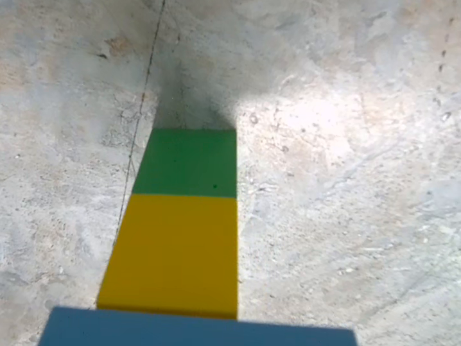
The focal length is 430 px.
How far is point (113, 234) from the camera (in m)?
0.187
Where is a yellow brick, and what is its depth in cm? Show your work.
Location: (171, 273)
Endpoints: (114, 249), (236, 259)
Span in pixels = √((236 − 114)² + (259 − 249)²) = 122 px
Real span ≈ 3.0 cm
Distance = focal length × real span / span in pixels = 430 × 3.0 / 122 = 10.6 cm
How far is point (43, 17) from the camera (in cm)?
14.4
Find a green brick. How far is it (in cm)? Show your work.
Location: (187, 165)
Endpoints: (141, 162), (235, 164)
Span in pixels = √((235 − 141)² + (164 − 162)²) = 94 px
Real span ≈ 3.0 cm
Distance = focal length × real span / span in pixels = 430 × 3.0 / 94 = 13.7 cm
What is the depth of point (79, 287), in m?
0.204
